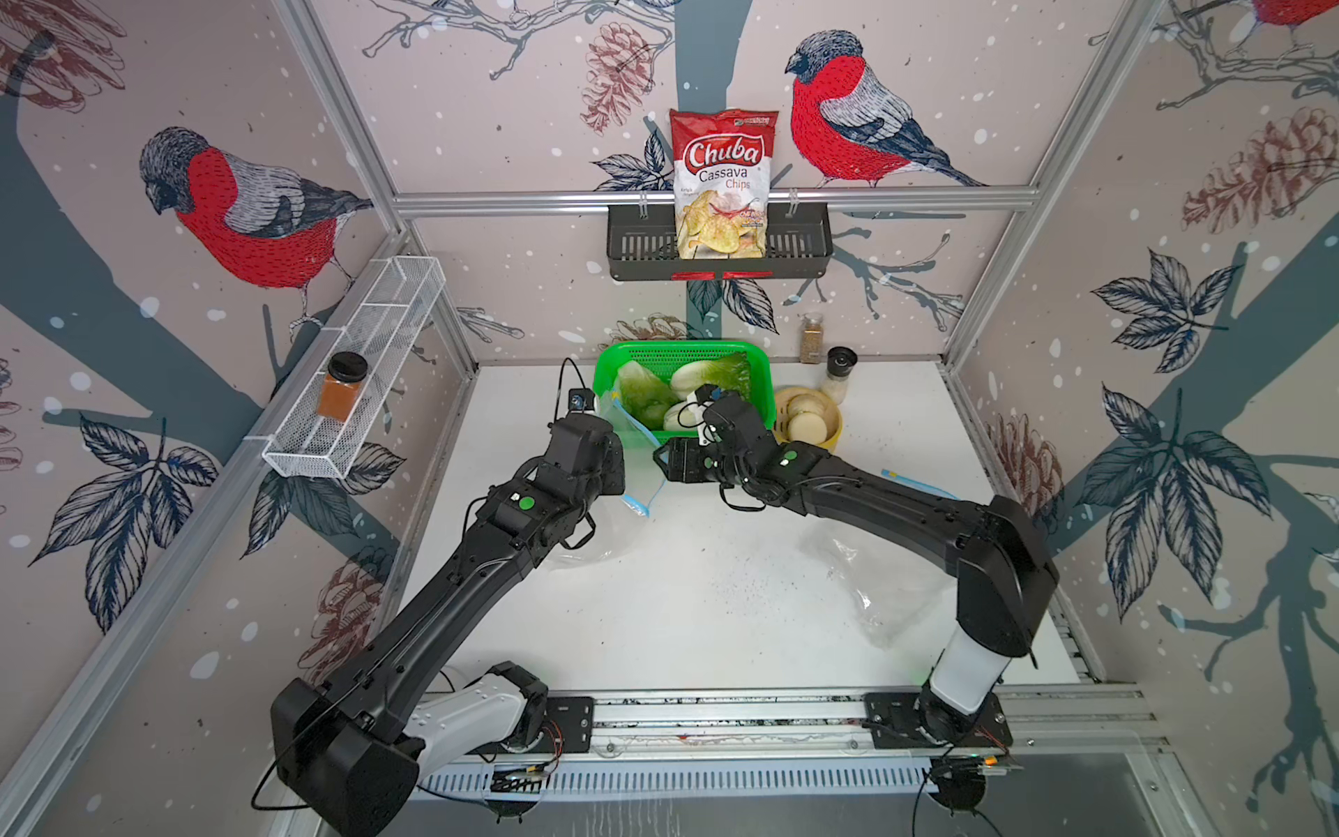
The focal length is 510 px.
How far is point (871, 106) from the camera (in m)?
0.866
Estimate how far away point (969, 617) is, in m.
0.484
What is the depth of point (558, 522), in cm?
52.4
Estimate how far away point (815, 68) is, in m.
0.821
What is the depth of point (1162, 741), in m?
0.741
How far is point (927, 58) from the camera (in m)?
0.808
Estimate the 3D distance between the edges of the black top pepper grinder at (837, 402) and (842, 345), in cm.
12.5
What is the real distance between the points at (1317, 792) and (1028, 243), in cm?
86.9
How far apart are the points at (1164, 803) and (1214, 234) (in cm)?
76.4
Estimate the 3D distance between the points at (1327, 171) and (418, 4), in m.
1.142
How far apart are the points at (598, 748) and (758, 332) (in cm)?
89.5
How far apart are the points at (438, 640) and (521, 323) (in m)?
0.884
